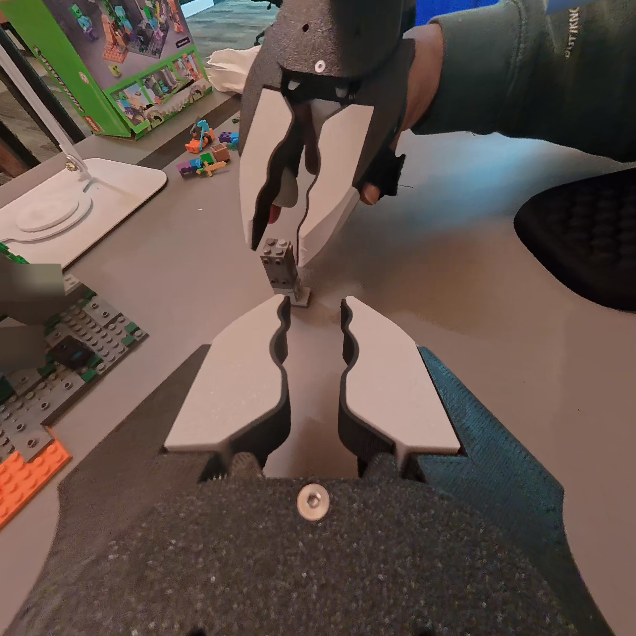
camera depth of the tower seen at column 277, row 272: 7.1 in
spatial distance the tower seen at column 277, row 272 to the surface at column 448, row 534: 6.2 in
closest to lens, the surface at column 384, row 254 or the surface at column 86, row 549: the surface at column 86, row 549
